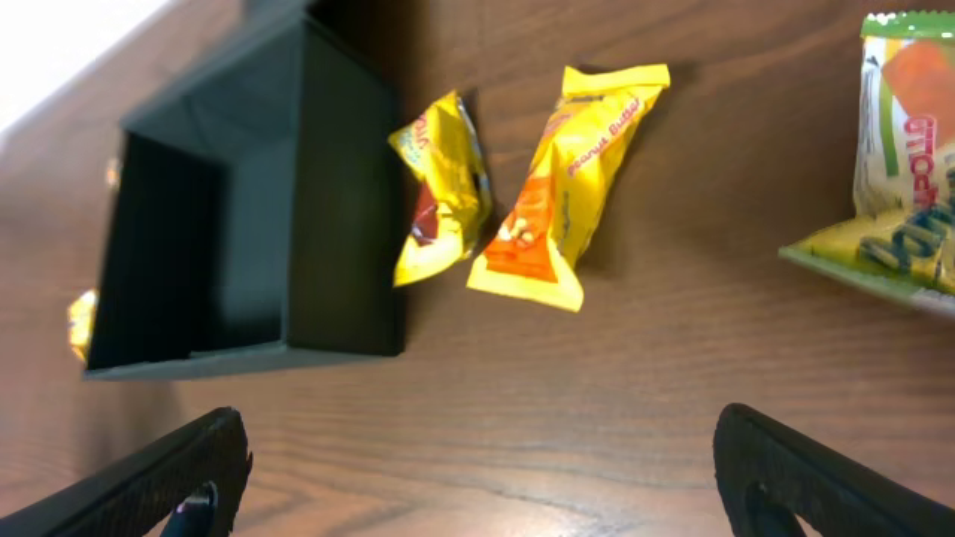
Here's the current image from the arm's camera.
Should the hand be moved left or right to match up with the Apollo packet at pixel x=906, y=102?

Right.

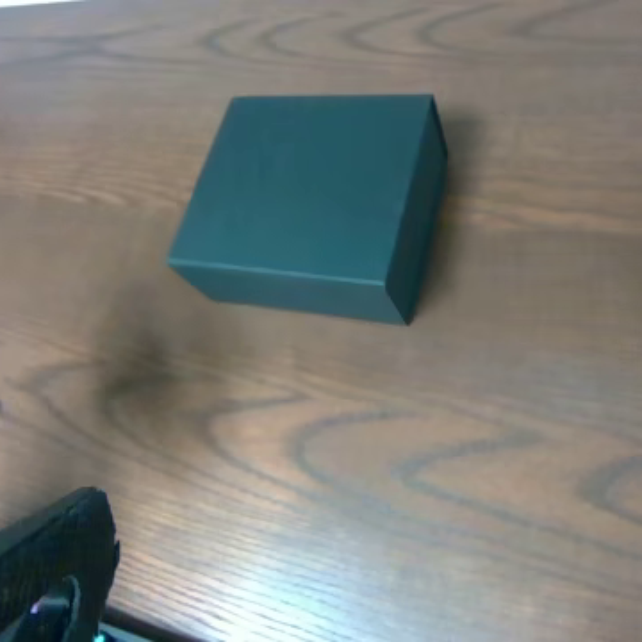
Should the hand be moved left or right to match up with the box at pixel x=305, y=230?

Left.

